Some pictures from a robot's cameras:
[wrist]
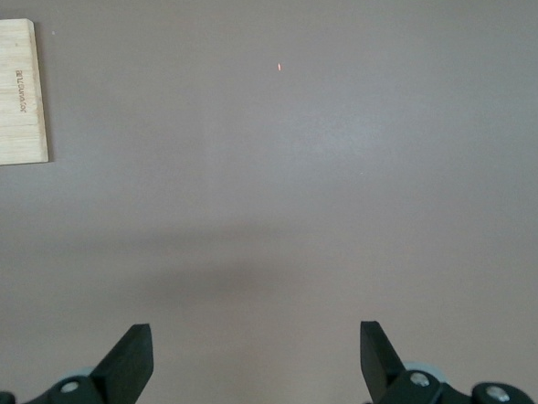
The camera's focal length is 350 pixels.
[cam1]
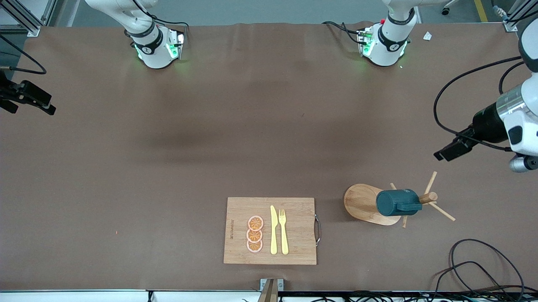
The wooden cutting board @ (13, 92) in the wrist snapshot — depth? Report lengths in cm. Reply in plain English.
The depth is 60.4 cm.
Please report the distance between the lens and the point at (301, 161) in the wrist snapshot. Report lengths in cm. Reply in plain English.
Approximately 61.0 cm.
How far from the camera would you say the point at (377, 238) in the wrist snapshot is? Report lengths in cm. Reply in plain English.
61.7 cm, roughly.
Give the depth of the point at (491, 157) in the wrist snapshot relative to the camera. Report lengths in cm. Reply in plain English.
59.6 cm, roughly.
